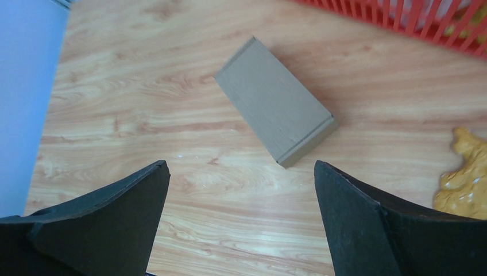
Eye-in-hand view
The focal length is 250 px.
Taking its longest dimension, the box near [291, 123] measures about eighteen centimetres.
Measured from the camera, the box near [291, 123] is thirty-two centimetres away.
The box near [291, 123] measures nine centimetres across.
